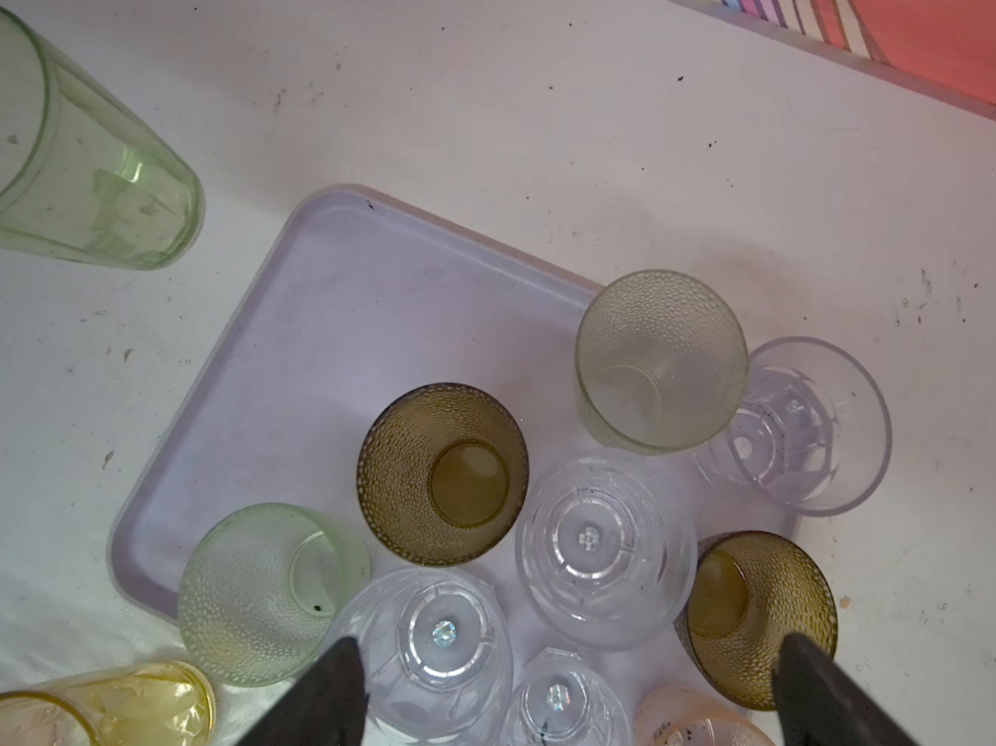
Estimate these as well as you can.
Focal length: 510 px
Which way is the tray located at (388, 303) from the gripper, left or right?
Left.
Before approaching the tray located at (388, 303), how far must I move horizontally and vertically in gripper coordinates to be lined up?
12.6 cm to the left, 2.7 cm down.
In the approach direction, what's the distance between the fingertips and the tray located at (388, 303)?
Roughly 26.8 cm.
